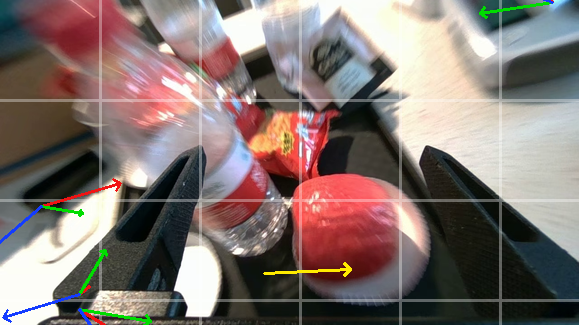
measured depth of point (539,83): 29 cm
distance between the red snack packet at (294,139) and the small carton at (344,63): 11 cm
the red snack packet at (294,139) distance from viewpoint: 28 cm
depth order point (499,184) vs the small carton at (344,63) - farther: the small carton at (344,63)
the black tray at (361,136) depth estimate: 31 cm
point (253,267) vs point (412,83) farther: point (412,83)
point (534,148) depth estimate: 25 cm
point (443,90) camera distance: 32 cm
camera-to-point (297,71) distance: 32 cm
